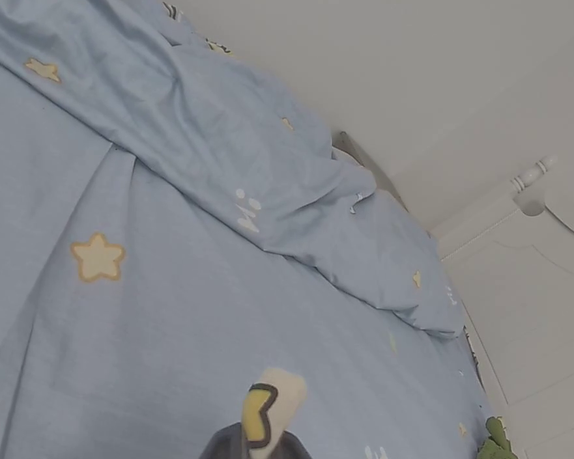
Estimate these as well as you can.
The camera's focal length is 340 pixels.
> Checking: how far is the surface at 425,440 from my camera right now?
It's 38.4 cm away.
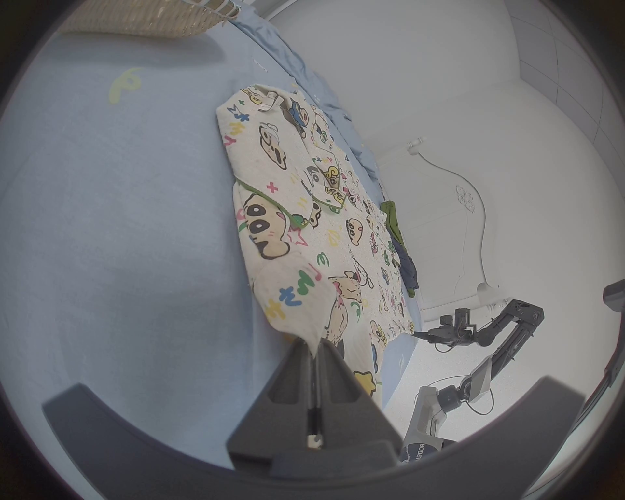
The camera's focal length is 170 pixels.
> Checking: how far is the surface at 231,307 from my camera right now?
It's 7.6 cm away.
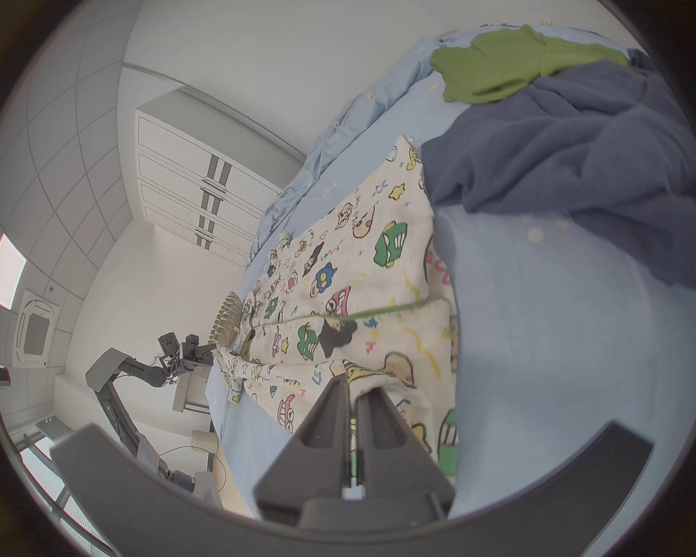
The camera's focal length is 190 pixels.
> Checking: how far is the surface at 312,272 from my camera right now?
It's 27.9 cm away.
